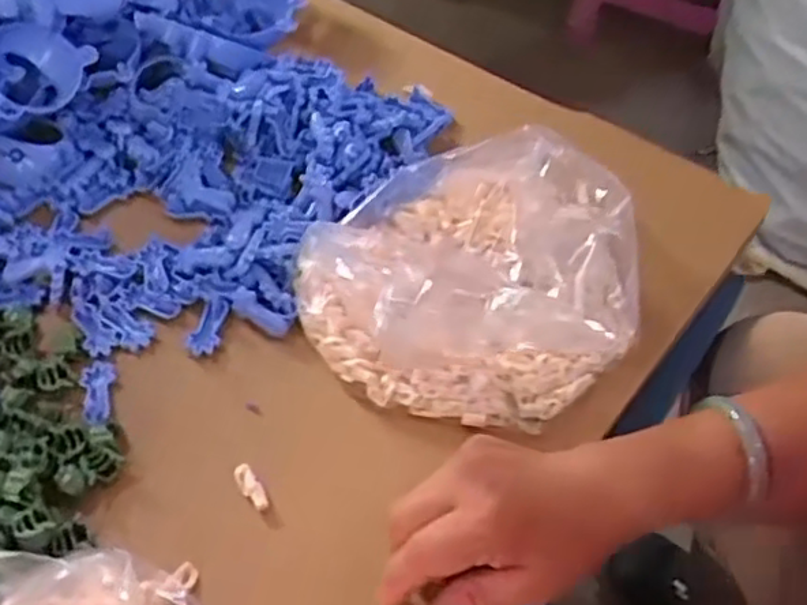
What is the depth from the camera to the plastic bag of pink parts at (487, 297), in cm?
48.0
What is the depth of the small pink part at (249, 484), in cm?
42.7
